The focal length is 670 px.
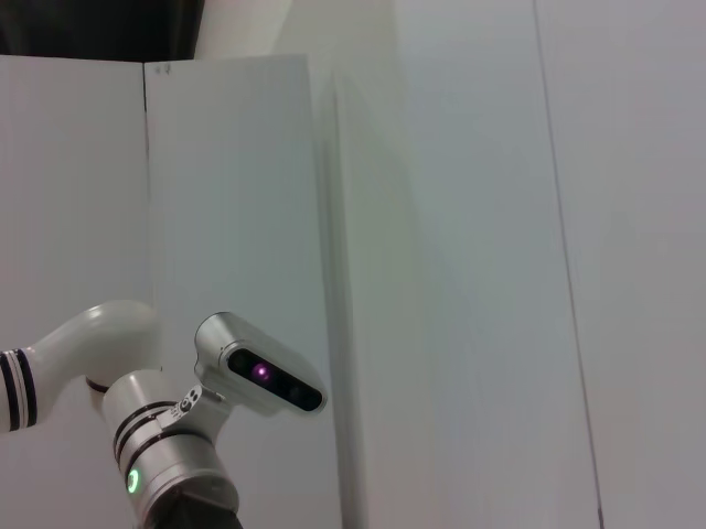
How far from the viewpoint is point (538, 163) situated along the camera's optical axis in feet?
2.432

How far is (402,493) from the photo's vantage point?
1146mm

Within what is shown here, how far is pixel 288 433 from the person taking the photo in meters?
1.363

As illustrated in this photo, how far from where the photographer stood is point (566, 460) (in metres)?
0.712

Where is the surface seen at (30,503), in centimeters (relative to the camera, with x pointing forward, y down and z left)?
(128.3, 45.0, 62.8)

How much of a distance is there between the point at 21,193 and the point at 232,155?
1.383ft

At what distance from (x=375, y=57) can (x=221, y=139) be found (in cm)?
41.6

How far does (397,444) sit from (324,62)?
83.8 cm

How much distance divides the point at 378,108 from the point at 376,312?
37.2cm

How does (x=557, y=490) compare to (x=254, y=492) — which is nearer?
(x=557, y=490)

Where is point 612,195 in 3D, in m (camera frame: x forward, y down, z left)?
(0.632, -0.068, -0.237)

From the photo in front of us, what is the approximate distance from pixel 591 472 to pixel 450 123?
0.493m

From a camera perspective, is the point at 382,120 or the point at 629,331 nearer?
the point at 629,331

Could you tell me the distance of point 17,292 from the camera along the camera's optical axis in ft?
4.353

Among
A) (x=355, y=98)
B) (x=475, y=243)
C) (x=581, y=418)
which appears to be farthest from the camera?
(x=355, y=98)

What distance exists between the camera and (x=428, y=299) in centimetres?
102.4

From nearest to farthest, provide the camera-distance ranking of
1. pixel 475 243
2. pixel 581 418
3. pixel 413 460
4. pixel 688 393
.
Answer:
pixel 688 393 < pixel 581 418 < pixel 475 243 < pixel 413 460

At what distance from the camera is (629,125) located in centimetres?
60.9

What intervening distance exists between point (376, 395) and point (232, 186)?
537 mm

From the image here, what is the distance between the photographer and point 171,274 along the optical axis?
1390 millimetres

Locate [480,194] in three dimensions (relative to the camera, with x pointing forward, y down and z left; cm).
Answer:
(86.2, -9.4, -15.5)

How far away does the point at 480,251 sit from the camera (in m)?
0.867

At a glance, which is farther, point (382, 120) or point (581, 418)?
point (382, 120)
